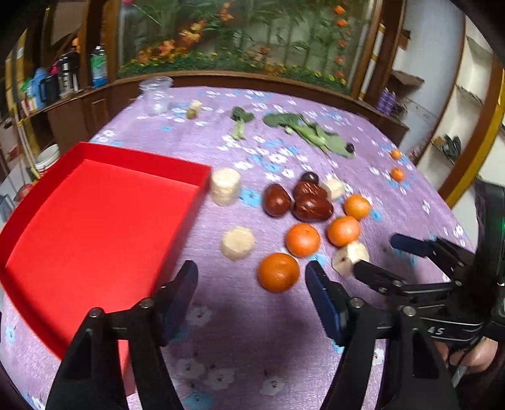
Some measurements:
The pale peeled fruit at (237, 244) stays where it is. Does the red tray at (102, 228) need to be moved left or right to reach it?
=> right
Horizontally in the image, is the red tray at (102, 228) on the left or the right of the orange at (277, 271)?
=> left
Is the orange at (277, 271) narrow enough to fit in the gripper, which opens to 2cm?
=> no
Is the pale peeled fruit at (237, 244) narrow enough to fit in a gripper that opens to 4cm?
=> yes
